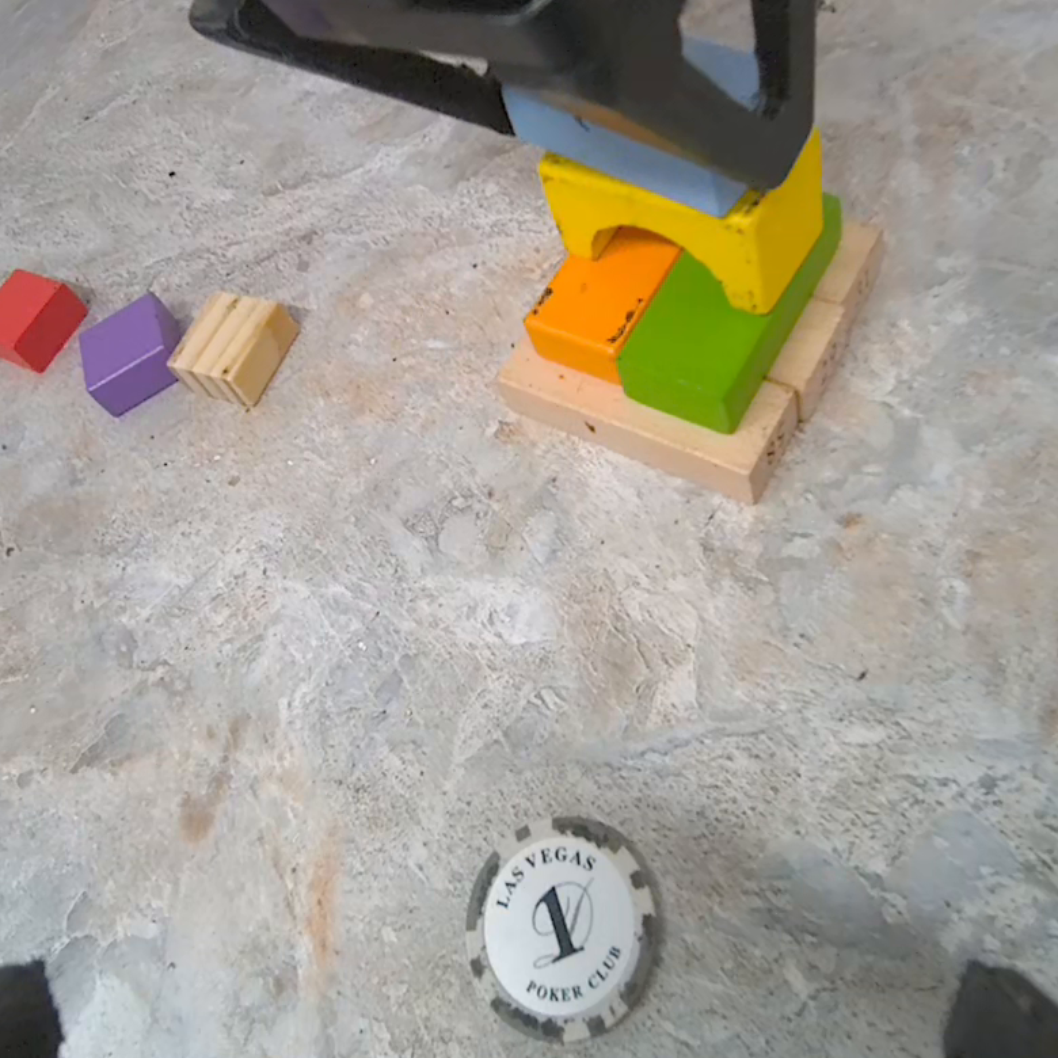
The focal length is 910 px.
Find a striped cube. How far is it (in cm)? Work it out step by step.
Pixel: (235, 346)
Edges: (206, 396), (261, 299)
Apparent span = sqrt((261 - 206)^2 + (396 - 299)^2) = 112 px
Real span: about 3.4 cm
Depth = focal length * real span / apparent span = 910 * 3.4 / 112 = 27.6 cm
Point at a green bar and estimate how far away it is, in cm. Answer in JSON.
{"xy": [720, 343], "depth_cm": 21.1}
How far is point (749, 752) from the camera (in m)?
0.195
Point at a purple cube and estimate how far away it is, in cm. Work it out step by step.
Pixel: (130, 353)
Edges: (84, 384), (179, 326)
Apparent span = sqrt((179 - 84)^2 + (384 - 326)^2) = 111 px
Real span: about 3.6 cm
Depth = focal length * real span / apparent span = 910 * 3.6 / 111 = 29.5 cm
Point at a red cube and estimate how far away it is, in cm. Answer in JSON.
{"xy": [29, 319], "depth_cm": 33.3}
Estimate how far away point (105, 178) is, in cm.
39.1
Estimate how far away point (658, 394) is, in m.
0.221
